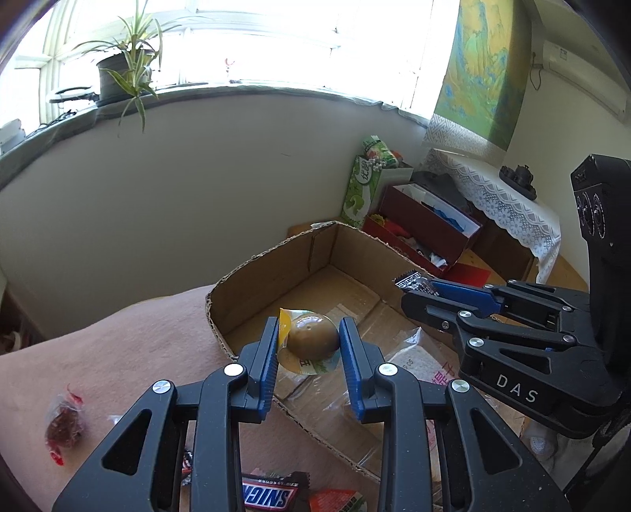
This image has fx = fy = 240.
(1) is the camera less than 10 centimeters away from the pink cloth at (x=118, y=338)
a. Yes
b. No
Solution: b
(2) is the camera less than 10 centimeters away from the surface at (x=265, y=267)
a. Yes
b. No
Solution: b
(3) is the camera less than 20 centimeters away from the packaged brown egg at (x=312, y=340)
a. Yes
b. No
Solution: a
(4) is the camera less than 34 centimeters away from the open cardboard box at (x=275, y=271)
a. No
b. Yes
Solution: b
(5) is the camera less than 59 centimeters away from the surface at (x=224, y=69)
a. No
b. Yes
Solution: a
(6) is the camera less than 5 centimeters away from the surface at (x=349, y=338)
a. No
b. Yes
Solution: a
